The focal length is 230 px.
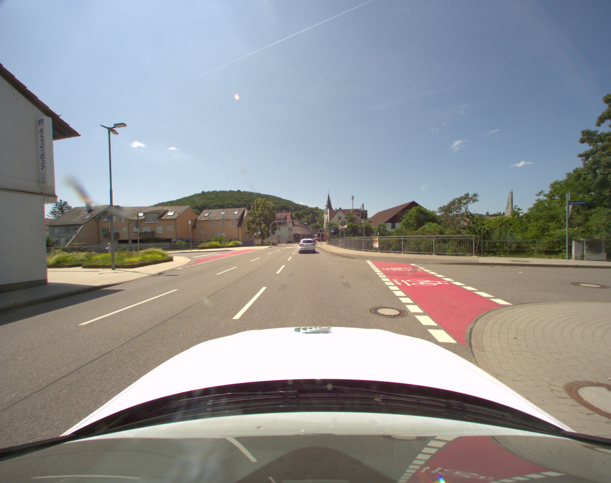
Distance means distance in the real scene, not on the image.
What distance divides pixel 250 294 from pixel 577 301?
8160mm

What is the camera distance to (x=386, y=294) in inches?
249

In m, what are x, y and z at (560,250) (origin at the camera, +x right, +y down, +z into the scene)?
(14.08, 0.59, 12.83)

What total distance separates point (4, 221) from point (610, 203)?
28.9m

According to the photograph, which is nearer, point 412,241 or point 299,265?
point 299,265

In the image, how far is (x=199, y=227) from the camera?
56115mm

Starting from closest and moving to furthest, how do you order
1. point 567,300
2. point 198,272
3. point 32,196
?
point 567,300 → point 32,196 → point 198,272

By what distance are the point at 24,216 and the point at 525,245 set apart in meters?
23.5

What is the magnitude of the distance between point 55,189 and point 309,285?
10440 mm

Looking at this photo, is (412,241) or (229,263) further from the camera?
(412,241)

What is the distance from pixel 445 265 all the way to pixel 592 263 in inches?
244

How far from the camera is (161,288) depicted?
7804mm

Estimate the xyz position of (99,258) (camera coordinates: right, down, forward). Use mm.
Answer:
(-15940, 1382, 17358)

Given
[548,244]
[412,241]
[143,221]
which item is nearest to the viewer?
[548,244]

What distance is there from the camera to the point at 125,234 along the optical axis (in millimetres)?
51073

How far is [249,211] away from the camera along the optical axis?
51.3 metres

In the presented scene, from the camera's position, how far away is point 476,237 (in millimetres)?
15160

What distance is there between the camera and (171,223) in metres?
51.5

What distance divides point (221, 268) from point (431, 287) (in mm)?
10574

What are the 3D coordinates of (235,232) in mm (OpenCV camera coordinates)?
(-17806, -1771, 54913)

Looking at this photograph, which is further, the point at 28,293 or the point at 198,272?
the point at 198,272

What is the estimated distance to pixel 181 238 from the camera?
52.9 meters

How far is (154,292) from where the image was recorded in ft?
23.4
